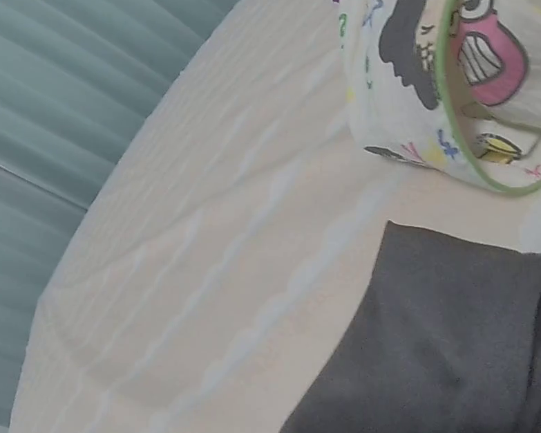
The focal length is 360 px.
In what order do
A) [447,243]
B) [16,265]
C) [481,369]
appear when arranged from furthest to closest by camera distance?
1. [16,265]
2. [447,243]
3. [481,369]

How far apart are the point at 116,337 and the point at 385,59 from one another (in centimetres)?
34.9

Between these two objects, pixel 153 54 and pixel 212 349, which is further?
pixel 153 54

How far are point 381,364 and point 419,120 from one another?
0.282 ft

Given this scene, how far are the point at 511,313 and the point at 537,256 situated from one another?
2.1 cm

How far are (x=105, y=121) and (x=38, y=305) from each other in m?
0.70

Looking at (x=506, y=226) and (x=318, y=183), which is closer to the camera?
(x=506, y=226)

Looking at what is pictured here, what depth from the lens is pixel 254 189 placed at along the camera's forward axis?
27.3 centimetres

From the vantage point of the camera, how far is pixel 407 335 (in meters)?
0.11

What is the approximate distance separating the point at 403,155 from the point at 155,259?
0.28 metres

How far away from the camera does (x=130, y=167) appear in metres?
0.79

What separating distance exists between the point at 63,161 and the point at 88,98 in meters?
0.26

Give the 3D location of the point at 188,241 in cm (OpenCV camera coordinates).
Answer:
(-7.3, 2.1, 31.9)

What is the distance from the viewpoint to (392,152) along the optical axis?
0.15 metres

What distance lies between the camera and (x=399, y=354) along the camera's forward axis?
10.8 centimetres

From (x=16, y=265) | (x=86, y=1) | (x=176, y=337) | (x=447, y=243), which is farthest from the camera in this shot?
(x=16, y=265)

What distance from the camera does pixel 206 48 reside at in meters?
0.85

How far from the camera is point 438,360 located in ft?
0.31

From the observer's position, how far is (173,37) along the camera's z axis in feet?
4.02

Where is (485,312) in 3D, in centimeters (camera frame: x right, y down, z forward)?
(6.4, 2.6, 9.3)

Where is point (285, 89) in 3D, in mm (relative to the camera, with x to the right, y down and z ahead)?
(14, -117, 330)

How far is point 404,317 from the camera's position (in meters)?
0.11

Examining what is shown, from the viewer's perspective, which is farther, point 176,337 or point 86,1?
point 86,1
